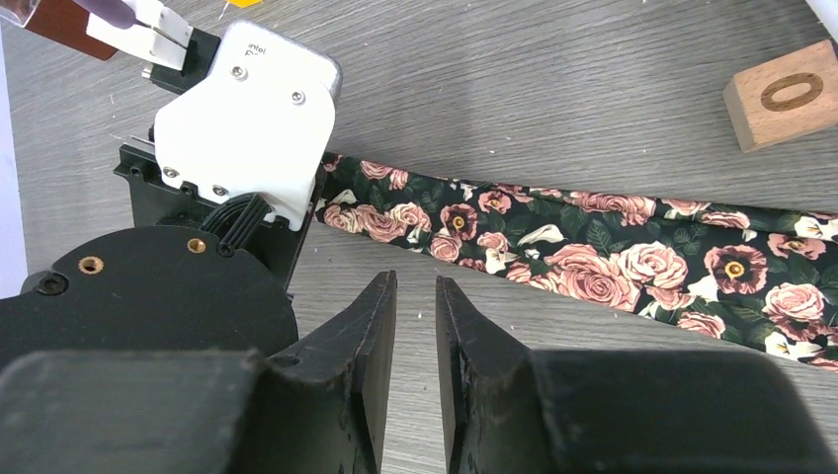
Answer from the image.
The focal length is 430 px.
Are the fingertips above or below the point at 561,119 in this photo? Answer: below
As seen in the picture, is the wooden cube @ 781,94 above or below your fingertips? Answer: above
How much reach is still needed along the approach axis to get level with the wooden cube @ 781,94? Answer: 2.4 inches
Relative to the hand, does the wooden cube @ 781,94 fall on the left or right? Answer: right
